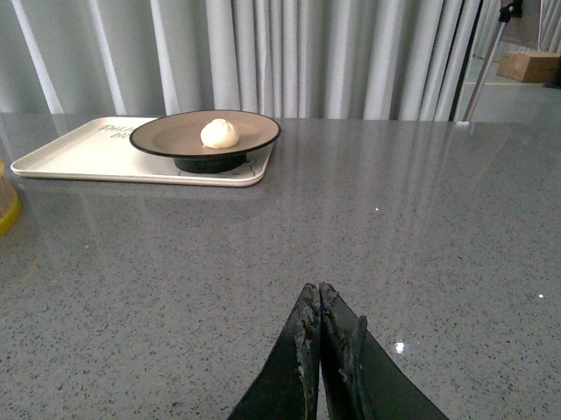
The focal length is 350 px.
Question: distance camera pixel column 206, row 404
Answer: 216 mm

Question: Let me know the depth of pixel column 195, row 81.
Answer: 760 mm

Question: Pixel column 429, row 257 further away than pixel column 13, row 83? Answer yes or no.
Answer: no

